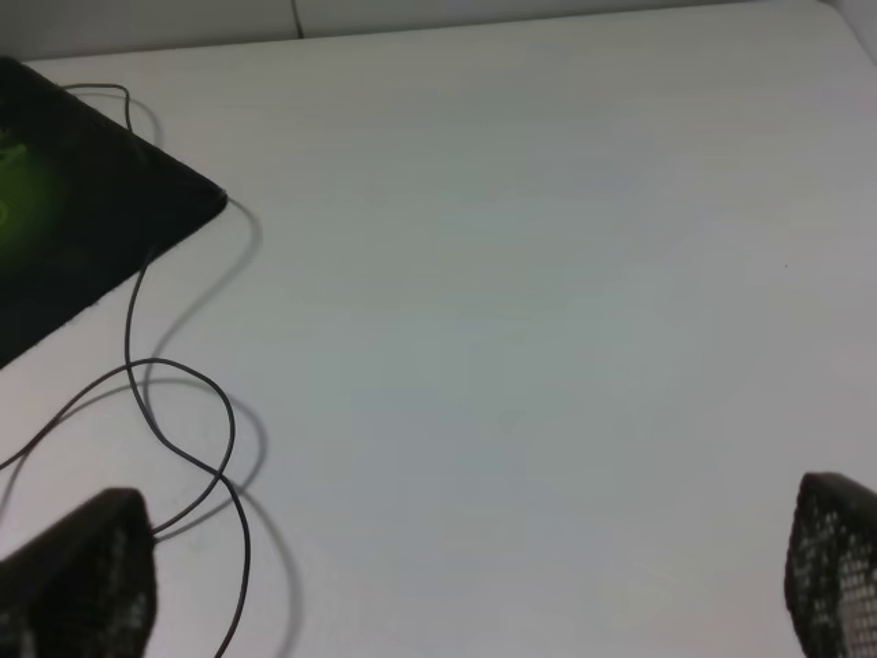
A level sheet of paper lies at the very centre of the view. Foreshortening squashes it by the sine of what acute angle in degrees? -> 50
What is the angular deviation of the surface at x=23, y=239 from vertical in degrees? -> 88
